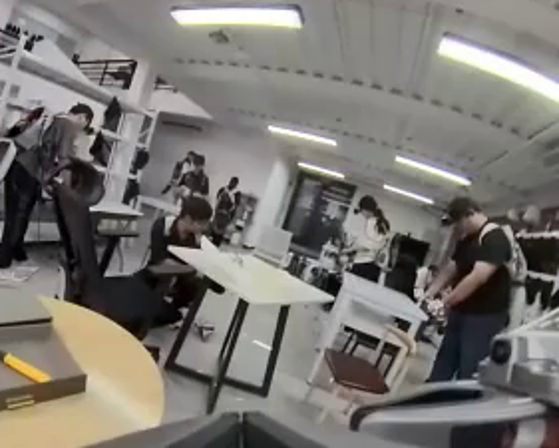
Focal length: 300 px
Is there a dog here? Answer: No, there's no dog in view.
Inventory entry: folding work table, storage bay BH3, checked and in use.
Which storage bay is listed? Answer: The listed storage bay is BH3.
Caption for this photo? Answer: Several people work at tables in a busy, brightly lit workshop.
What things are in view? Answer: In view are people, tables, a chair with a brown seat, shelves, ceiling lights and a yellow-orange pen-like object.
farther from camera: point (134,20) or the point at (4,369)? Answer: point (134,20)
